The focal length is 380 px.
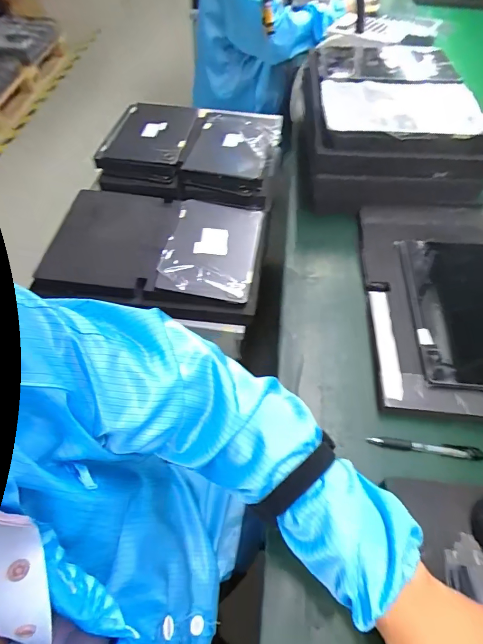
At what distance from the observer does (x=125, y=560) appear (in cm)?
34.9

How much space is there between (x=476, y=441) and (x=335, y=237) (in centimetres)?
37.5

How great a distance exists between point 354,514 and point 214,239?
55.7 cm

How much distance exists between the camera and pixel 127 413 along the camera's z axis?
0.29 meters

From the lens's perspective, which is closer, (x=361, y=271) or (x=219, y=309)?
(x=361, y=271)

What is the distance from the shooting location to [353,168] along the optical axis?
64.1 cm

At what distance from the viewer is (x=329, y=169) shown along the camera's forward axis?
644mm

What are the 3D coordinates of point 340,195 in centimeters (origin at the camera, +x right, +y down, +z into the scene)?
(17.6, -22.6, 67.7)

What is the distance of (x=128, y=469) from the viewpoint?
1.273 feet

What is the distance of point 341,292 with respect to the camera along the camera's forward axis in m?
0.60

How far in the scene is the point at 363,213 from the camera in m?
0.68

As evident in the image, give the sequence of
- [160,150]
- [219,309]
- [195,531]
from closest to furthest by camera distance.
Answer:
[195,531], [219,309], [160,150]

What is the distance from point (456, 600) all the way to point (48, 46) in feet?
8.22

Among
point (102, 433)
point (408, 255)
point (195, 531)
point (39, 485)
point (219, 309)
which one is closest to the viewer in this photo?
point (39, 485)

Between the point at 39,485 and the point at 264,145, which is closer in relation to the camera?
the point at 39,485

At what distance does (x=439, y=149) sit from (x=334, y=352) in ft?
1.25

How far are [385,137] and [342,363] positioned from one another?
1.244 feet

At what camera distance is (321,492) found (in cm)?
31.9

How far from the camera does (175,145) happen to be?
2.665 ft

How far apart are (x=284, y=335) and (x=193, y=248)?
284mm

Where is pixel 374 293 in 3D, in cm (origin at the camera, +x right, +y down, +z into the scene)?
(19.9, -4.2, 57.0)

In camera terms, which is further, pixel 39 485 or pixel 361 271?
pixel 361 271

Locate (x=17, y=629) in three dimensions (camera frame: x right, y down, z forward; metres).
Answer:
(-0.130, 0.179, 0.221)
